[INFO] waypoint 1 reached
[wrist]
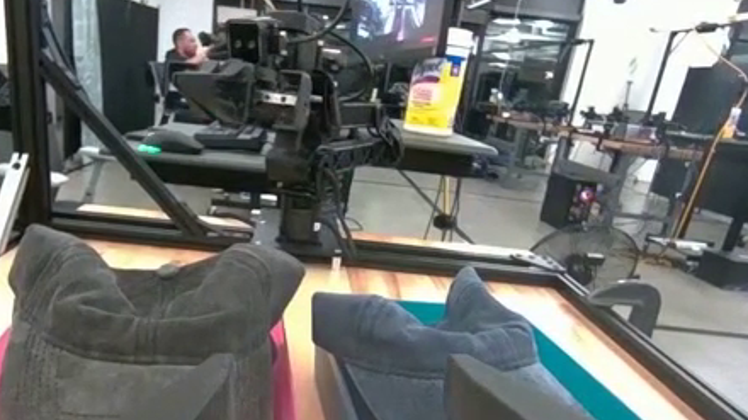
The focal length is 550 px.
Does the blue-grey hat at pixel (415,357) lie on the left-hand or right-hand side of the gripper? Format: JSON {"answer": "right"}
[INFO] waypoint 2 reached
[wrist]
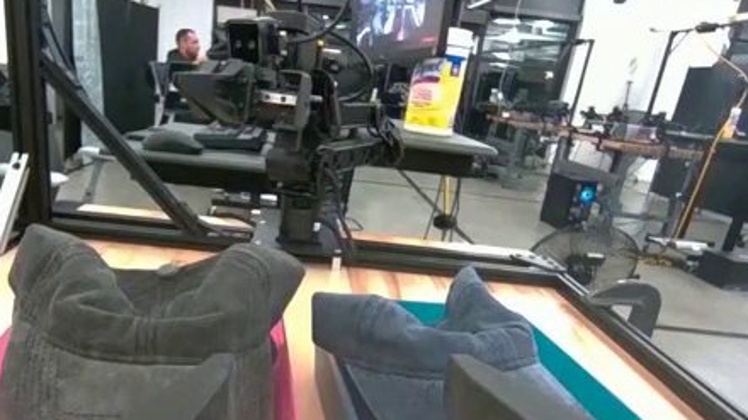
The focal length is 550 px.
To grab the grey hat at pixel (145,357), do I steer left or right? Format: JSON {"answer": "left"}
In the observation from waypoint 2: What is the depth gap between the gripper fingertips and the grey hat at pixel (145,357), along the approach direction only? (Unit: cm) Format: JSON {"answer_cm": 14.3}
